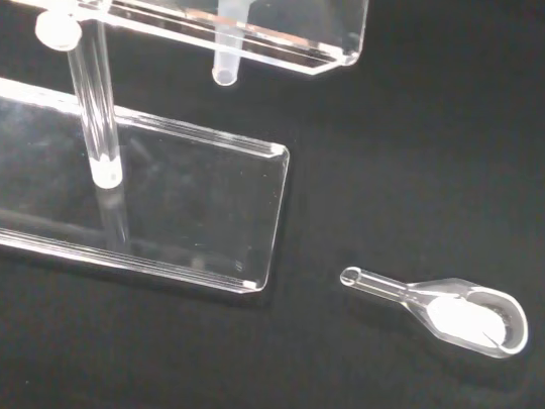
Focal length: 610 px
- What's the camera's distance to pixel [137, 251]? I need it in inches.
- ~13.4 inches
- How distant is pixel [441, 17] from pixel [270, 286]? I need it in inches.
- ~10.0 inches
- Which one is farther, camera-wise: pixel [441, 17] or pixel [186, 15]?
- Pixel [441, 17]
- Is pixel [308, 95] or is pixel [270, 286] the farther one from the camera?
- Pixel [308, 95]
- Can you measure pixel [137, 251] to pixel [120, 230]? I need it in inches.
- ~0.6 inches
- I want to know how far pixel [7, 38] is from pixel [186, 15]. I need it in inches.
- ~9.9 inches
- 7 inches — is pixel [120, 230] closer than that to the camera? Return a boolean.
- False
